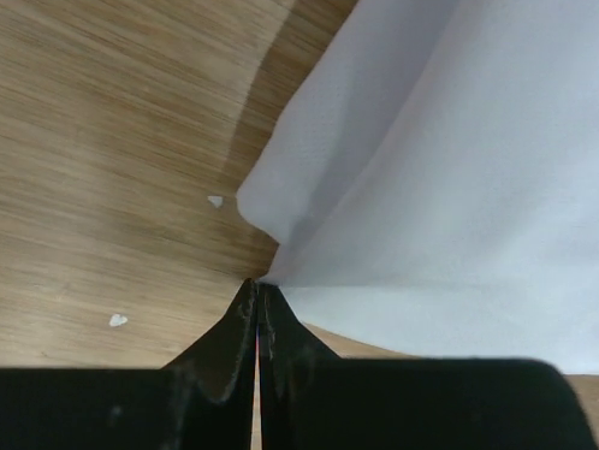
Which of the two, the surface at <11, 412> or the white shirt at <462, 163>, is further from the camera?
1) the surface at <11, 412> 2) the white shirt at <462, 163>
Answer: 2
